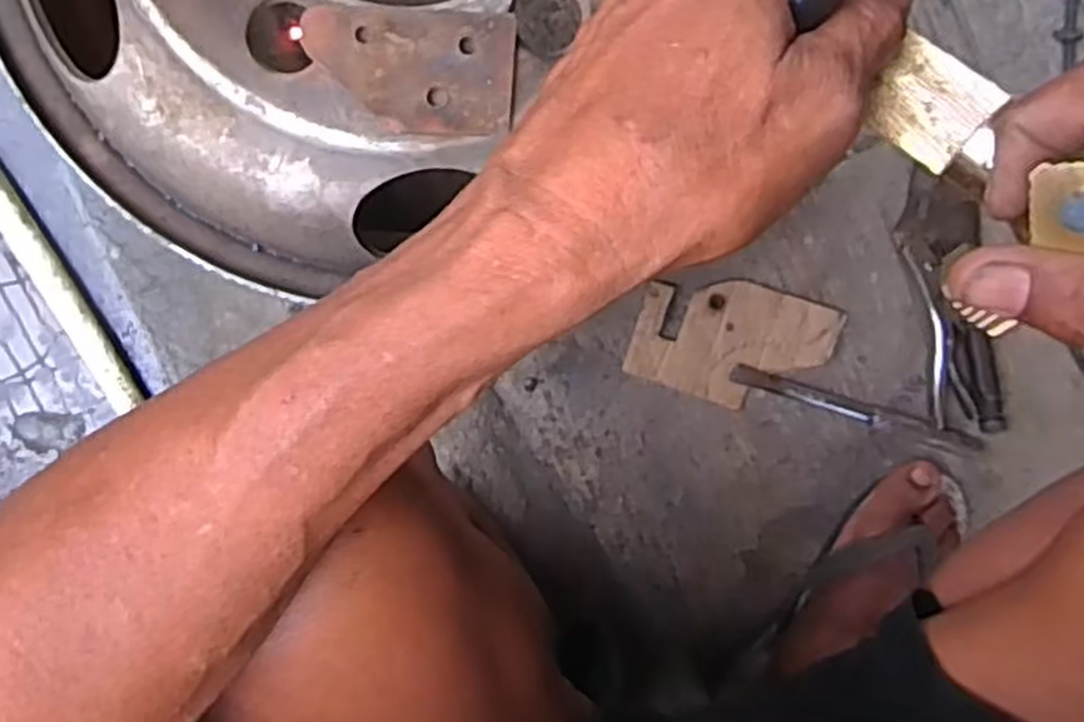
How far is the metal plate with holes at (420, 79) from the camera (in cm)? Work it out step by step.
Opposite edges: (299, 42), (515, 52)
Physical size ≈ 9.9 cm
Size in pixels = sqrt((515 - 299)^2 + (52 - 42)^2) = 216 px
Focal length ≈ 870 px
Depth = focal length * physical size / size in pixels = 870 * 9.9 / 216 = 39.9 cm
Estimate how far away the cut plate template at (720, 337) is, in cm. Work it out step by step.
Opposite edges: (643, 298), (830, 358)
Physical size ≈ 14.5 cm
Size in pixels = sqrt((830 - 643)^2 + (358 - 298)^2) = 196 px
Depth = focal length * physical size / size in pixels = 870 * 14.5 / 196 = 64.4 cm
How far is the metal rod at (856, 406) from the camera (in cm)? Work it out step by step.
Opposite edges: (730, 372), (982, 447)
Physical size ≈ 19.7 cm
Size in pixels = sqrt((982 - 730)^2 + (447 - 372)^2) = 263 px
Depth = focal length * physical size / size in pixels = 870 * 19.7 / 263 = 65.2 cm
